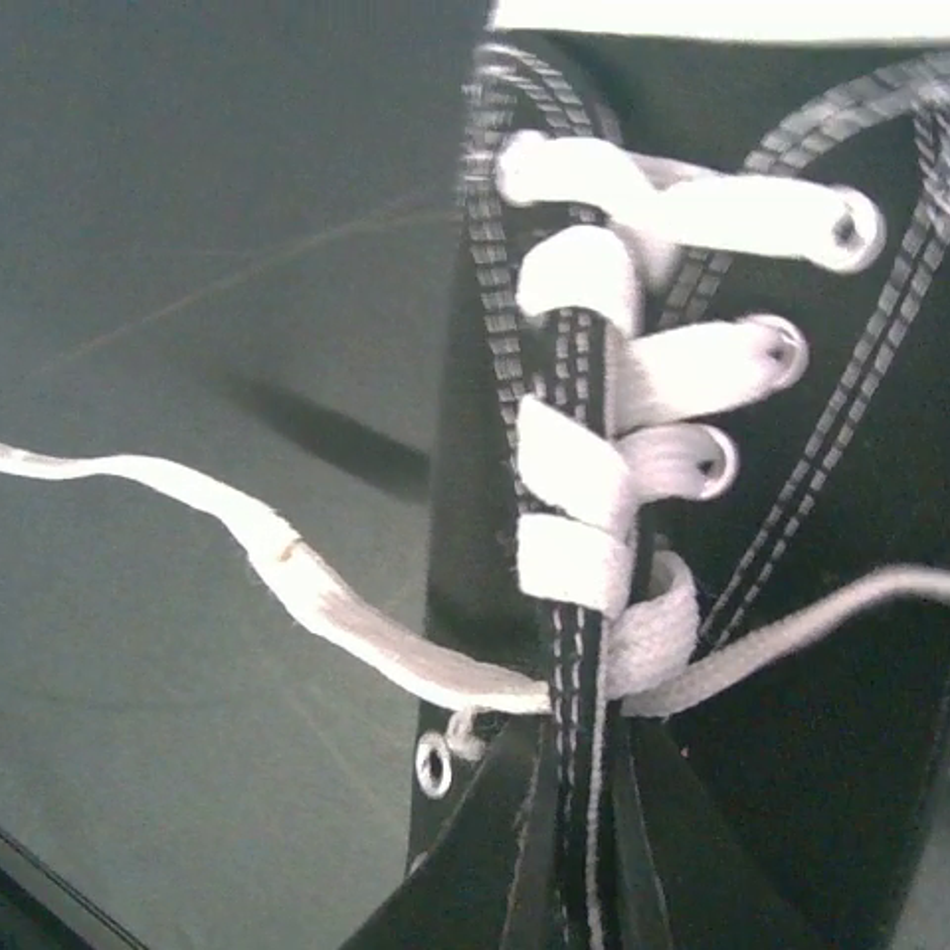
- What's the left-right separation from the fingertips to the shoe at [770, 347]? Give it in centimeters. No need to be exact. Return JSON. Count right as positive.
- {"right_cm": 2}
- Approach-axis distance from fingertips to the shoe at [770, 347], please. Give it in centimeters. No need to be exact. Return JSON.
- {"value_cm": 2}
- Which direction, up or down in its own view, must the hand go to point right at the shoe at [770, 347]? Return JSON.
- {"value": "up"}
